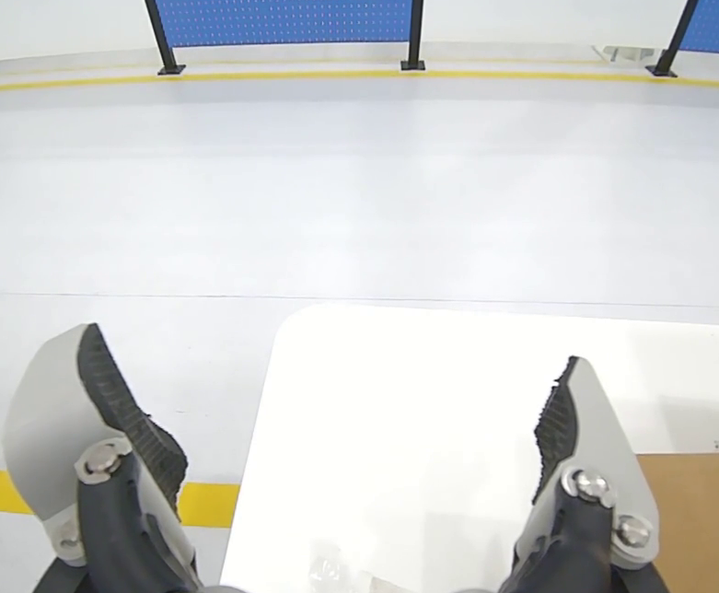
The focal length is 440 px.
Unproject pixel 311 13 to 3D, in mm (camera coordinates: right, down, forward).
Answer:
(-259, -1525, 2467)

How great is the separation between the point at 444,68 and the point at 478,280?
5.725ft

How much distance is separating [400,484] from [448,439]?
0.194ft

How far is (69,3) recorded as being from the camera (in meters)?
2.412

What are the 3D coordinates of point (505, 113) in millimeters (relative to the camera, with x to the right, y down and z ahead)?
(721, -898, 2273)

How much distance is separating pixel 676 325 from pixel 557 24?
103.64 inches

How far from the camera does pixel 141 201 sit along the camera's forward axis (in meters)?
1.725

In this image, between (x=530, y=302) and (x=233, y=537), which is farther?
(x=530, y=302)

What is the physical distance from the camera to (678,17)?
2464 millimetres

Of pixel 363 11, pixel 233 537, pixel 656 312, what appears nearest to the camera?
pixel 233 537

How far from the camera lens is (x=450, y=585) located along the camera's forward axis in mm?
290

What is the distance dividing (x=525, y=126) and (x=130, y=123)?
1.916 m

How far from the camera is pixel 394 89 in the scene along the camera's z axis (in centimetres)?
245.2

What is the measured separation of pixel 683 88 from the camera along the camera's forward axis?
255.3cm

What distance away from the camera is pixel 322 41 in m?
2.560

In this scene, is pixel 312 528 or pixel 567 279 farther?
pixel 567 279

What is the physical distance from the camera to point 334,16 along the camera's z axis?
8.115ft

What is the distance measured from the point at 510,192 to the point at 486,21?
4.208ft

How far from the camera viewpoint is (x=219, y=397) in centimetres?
113.3

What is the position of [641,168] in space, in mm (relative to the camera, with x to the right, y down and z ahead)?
(1210, -551, 1960)

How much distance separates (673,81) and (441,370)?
3081 mm

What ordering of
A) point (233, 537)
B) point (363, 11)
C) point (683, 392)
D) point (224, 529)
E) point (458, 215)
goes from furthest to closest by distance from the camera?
point (363, 11) → point (458, 215) → point (224, 529) → point (683, 392) → point (233, 537)

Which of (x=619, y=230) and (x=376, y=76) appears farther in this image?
(x=376, y=76)
